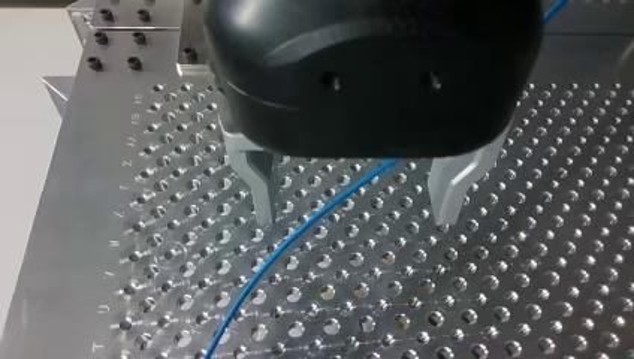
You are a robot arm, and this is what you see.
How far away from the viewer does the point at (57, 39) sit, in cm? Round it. 40 cm
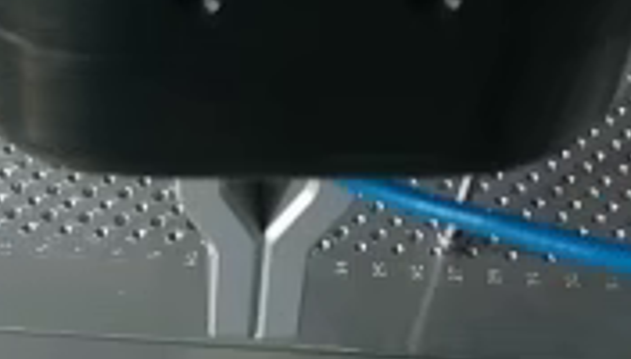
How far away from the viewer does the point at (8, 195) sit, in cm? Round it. 59 cm
